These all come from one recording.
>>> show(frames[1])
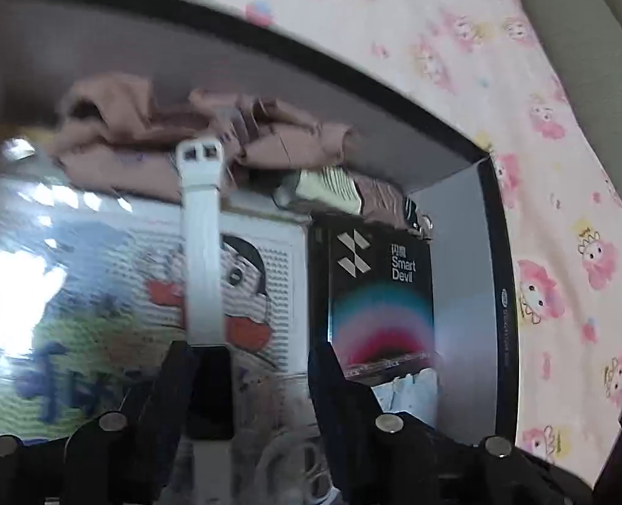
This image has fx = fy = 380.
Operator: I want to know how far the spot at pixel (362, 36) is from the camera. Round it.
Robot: About 32 centimeters
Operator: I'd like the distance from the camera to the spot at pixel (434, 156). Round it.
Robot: About 20 centimeters
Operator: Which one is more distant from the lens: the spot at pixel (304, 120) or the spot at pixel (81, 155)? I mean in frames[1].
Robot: The spot at pixel (304, 120)
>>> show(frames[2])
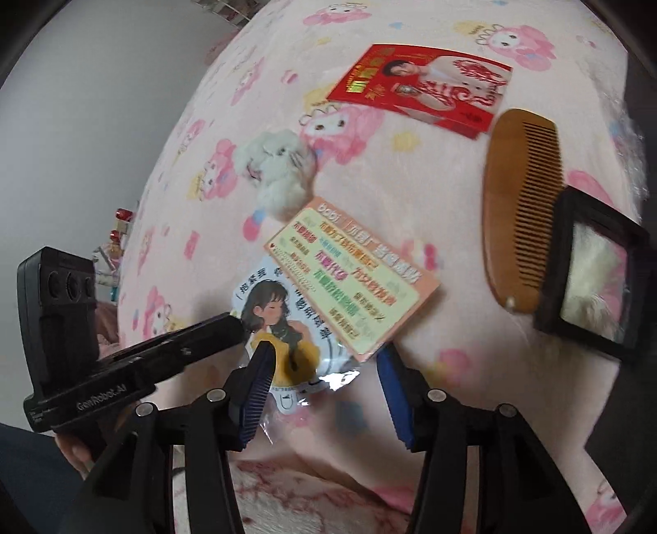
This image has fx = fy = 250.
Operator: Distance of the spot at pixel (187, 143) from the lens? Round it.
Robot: About 34 centimeters
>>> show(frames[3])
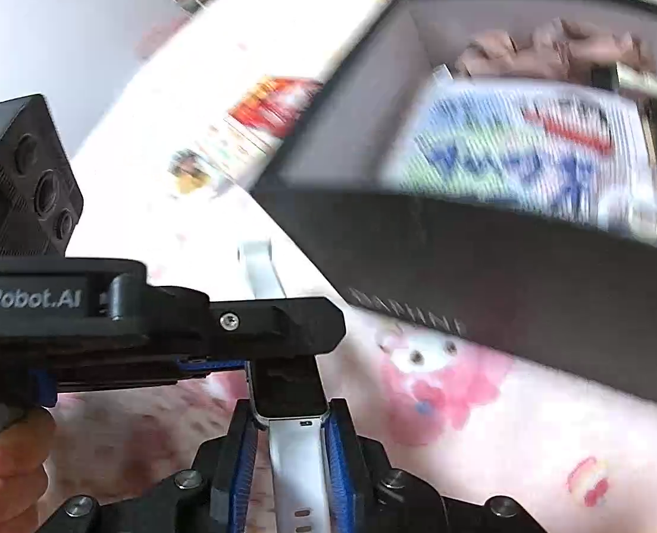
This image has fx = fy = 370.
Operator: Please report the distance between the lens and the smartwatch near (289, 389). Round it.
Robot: About 11 centimeters
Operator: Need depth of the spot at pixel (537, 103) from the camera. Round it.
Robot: About 17 centimeters
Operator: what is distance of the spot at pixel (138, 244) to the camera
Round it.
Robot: About 33 centimeters
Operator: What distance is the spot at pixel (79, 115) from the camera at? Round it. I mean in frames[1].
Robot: About 13 centimeters
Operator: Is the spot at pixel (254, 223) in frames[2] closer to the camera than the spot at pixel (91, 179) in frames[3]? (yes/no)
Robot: Yes
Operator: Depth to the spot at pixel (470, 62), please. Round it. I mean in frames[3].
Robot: About 21 centimeters
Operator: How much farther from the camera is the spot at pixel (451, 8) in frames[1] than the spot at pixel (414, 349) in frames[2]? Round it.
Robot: 36 centimeters
